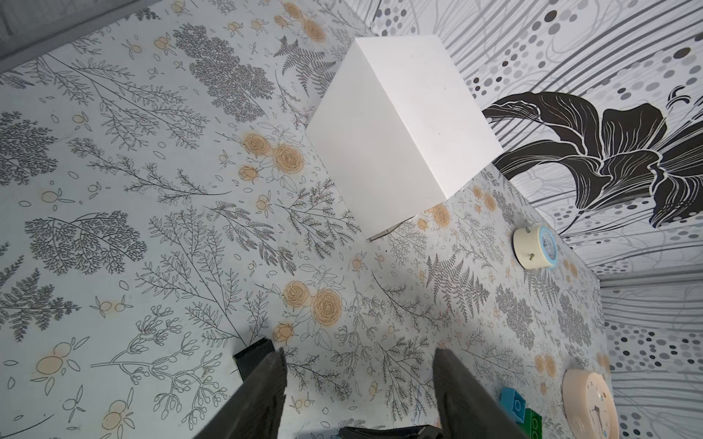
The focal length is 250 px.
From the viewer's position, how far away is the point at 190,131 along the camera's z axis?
0.27m

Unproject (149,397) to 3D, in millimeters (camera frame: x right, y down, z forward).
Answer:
(-167, 134, 200)

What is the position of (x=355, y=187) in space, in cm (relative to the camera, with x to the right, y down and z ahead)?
(0.1, -4.0, 31.7)

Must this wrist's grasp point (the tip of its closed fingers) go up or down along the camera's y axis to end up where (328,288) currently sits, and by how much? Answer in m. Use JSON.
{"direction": "down", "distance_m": 0.026}

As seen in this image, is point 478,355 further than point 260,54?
Yes

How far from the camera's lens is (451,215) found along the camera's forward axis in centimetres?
45.8

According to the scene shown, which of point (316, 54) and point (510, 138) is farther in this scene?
point (510, 138)

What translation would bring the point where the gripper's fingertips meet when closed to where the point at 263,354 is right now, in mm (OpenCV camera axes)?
(-83, 61, 126)

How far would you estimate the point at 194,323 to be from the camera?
0.23 meters

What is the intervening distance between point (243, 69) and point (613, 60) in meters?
0.61

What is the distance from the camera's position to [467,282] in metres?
0.43

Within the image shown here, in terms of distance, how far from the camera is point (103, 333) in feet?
0.65

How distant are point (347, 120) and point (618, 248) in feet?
2.85

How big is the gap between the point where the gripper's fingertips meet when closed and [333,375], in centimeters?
21.4

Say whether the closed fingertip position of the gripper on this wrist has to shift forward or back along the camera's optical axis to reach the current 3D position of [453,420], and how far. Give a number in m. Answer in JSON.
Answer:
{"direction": "back", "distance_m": 0.017}

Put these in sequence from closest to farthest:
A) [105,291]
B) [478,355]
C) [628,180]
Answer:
[105,291] < [478,355] < [628,180]

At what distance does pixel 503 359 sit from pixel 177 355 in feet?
1.55

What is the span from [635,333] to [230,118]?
3.517ft

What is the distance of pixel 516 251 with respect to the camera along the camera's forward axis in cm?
52.6

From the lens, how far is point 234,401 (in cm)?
6.7

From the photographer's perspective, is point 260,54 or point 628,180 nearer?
point 260,54

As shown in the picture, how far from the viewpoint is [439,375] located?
8.7 cm

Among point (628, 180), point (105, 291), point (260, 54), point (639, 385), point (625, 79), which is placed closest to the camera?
point (105, 291)

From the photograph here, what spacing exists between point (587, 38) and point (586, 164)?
259 mm

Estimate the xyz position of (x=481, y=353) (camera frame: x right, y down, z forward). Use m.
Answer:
(0.203, 0.201, 0.399)

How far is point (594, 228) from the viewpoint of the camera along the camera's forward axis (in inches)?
26.44

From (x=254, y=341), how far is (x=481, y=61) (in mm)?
597
